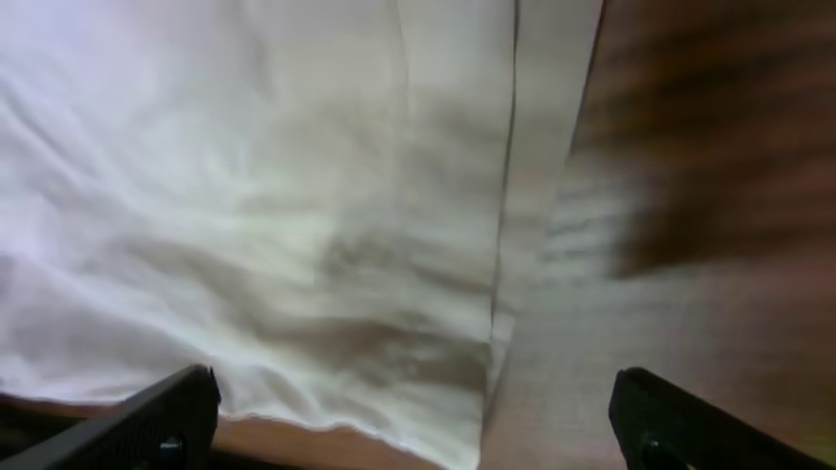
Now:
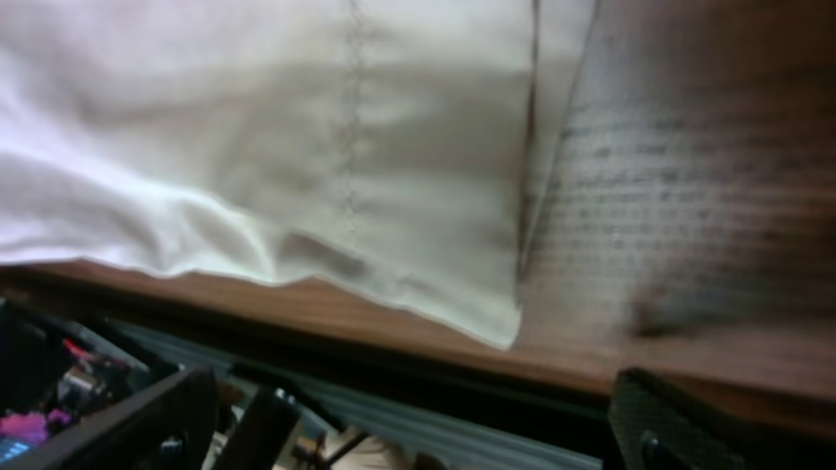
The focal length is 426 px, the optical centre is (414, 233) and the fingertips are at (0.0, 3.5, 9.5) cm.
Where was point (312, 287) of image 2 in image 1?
[345, 435]
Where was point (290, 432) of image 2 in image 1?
out of view
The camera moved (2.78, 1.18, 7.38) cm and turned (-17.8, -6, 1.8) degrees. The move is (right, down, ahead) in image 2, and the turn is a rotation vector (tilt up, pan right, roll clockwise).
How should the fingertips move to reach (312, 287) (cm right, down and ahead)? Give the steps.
Same point in image 1: (345, 435)
Lens distortion: small
Without the rotation = (345, 435) rotated by (17.8, 6, -1.8) degrees = (398, 289)
Parallax in x = 398 - 312 = 86 px
Pixels from centre = 398 - 414 = -16 px
Depth = (focal length * move right - pixels from centre * move ahead) / parallax = (426 * 2.78 - (-16) * 7.38) / 86 = (1184.28 - (-118.08)) / 86 = 1302.36 / 86 = 15.1 cm
Right of the camera = (x - centre x) * depth / focal length = (312 - 414) * 15.1 / 426 = -3.6 cm
Down from the camera = (y - centre y) * depth / focal length = (287 - 233) * 15.1 / 426 = 1.9 cm
From the fingertips = (right, down, depth) - fingertips = (-3.6, 1.9, 15.1) - (0.0, 3.5, 9.5) = (-3.6, -1.6, 5.6) cm
If I closed now, would that point be between the fingertips? no
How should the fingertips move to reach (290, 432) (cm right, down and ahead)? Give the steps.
Same point in image 1: out of view, so can't triangulate
Depth ≈ 20.3 cm
Right of the camera = (x - centre x) * depth / focal length = (290 - 414) * 20.3 / 426 = -5.9 cm
Down from the camera = (y - centre y) * depth / focal length = (432 - 233) * 20.3 / 426 = 9.5 cm
From the fingertips = (right, down, depth) - fingertips = (-5.9, 9.5, 20.3) - (0.0, 3.5, 9.5) = (-5.9, 6.0, 10.8) cm
If I closed now, would that point be between the fingertips? no
